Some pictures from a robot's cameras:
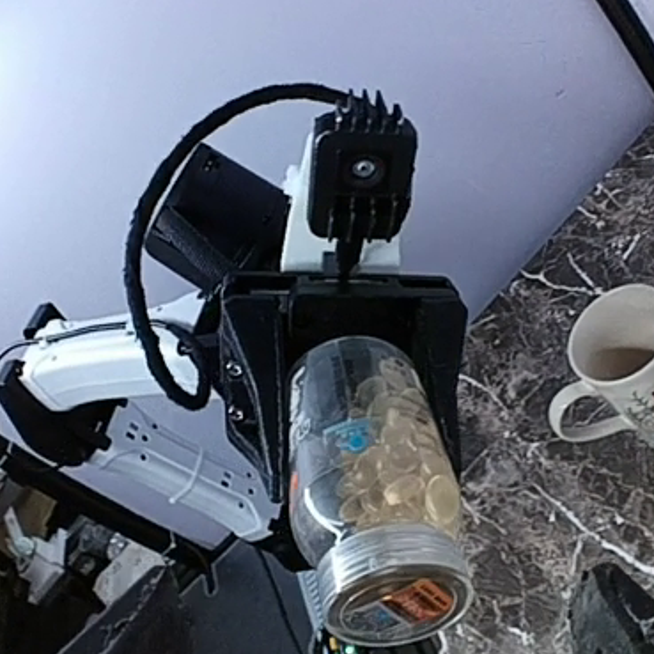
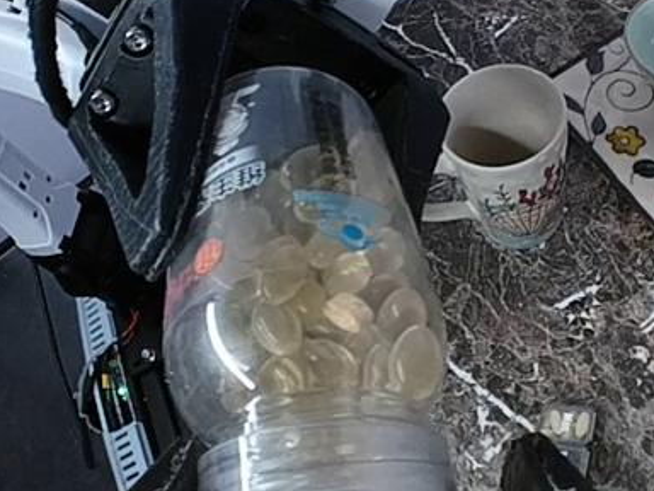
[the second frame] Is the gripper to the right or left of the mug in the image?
left
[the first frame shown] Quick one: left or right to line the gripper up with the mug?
right
